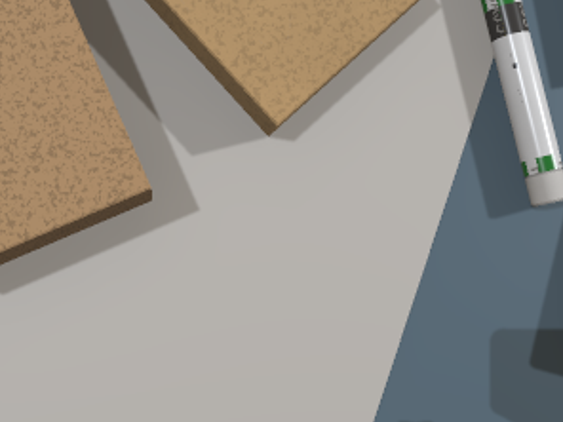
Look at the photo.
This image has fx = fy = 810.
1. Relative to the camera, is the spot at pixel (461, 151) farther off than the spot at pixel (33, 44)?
yes
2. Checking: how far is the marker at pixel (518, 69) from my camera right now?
13.9 inches
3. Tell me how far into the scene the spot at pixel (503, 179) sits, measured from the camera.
14.4 inches
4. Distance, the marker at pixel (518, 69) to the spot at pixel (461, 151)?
1.7 inches
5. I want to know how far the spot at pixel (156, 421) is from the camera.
13.1 inches
